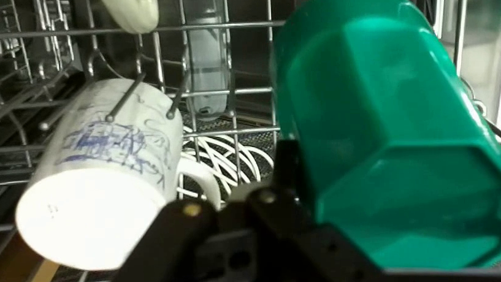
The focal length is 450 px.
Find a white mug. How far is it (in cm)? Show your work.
Location: (121, 140)
Edge pixels: (16, 227), (183, 126)
Size in pixels = sqrt((183 - 16)**2 + (227 - 126)**2) = 195 px
True size ~ 11.7 cm
Depth = focal length * true size / size in pixels = 450 * 11.7 / 195 = 27.0 cm
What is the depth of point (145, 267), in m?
0.09
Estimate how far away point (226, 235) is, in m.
0.11
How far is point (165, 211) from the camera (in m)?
0.11
